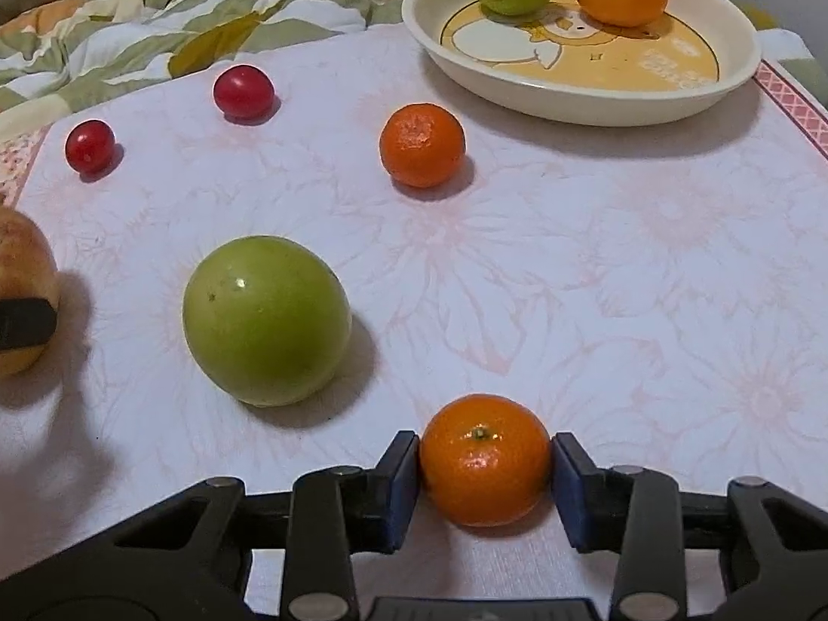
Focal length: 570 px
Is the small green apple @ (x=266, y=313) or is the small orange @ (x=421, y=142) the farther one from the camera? the small orange
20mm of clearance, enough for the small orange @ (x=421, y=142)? no
